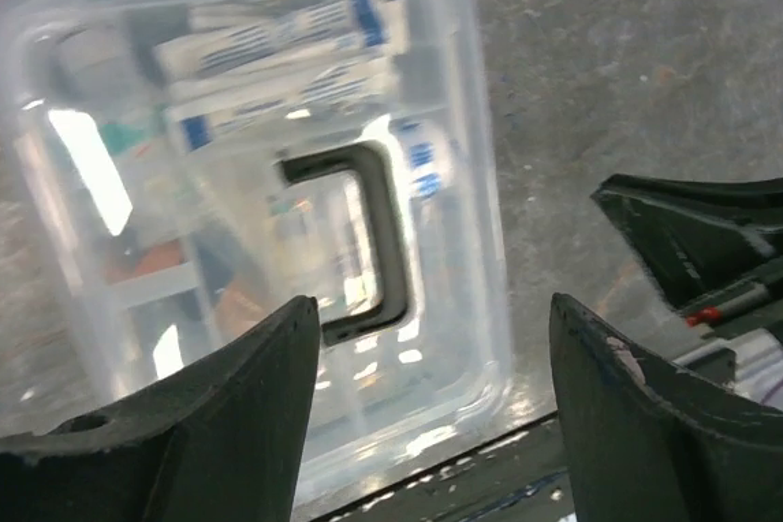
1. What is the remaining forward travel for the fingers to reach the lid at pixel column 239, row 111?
8.7 cm
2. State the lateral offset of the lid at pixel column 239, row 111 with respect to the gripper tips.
Left by 6.8 cm
